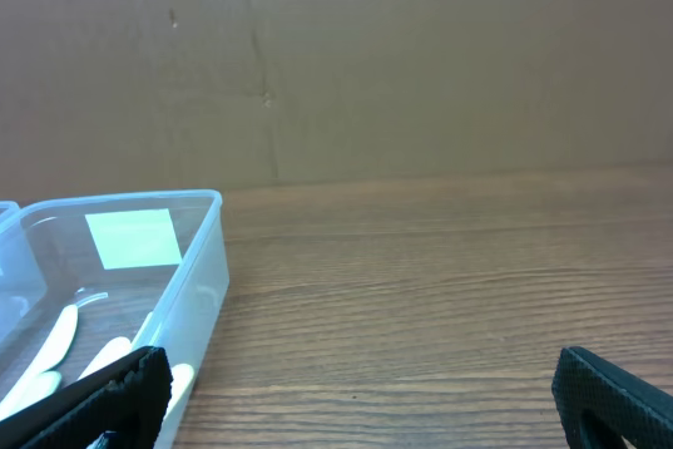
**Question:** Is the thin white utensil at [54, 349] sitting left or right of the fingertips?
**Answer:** left

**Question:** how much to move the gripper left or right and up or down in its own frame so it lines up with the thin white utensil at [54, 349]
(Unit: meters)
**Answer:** left 0.256, then down 0.168

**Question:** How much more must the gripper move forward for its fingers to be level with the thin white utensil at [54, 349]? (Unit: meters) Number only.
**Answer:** 0.191

